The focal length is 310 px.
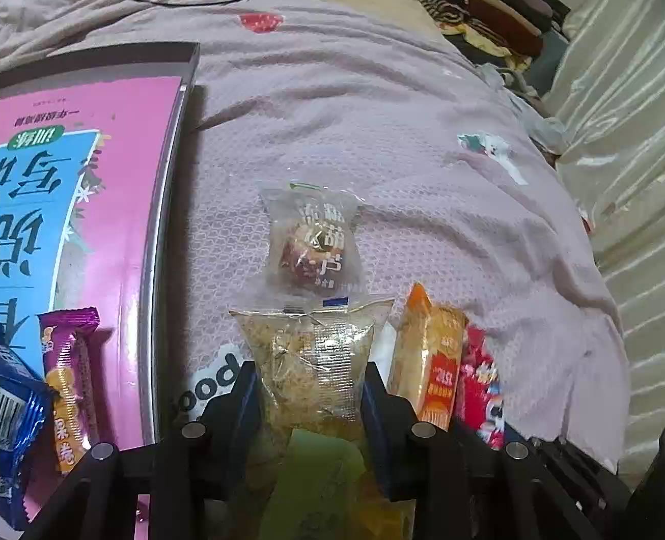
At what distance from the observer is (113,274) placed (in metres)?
0.12

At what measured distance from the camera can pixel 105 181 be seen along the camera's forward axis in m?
0.13

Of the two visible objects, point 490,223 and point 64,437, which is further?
point 490,223

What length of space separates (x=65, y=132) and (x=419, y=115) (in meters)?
0.29

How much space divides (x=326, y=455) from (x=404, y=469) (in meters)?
0.04

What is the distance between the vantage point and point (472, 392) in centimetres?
13.7

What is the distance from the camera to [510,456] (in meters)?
0.06

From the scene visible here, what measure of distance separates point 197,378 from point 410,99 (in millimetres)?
303

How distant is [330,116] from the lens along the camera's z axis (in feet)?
0.72

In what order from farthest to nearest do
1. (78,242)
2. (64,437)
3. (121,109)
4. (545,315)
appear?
(545,315)
(121,109)
(78,242)
(64,437)

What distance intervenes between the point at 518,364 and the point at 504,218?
0.343 feet

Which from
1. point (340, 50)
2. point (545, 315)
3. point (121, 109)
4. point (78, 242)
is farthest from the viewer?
point (340, 50)

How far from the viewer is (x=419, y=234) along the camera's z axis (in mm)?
178

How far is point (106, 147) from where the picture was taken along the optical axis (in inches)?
5.56

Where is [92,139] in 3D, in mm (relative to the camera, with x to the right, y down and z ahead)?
(-146, -85, 140)

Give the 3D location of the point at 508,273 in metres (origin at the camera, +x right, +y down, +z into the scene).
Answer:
(0.129, 0.000, 0.205)

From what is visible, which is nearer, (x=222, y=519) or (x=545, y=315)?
(x=222, y=519)

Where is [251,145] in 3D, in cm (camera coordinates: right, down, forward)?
(-4.9, -7.8, 18.0)

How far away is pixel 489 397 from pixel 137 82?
0.30 meters

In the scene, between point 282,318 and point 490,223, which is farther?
point 490,223

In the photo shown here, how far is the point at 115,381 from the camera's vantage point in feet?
0.33

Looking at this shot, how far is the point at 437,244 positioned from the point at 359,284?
6.1 cm

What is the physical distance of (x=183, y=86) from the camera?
178mm
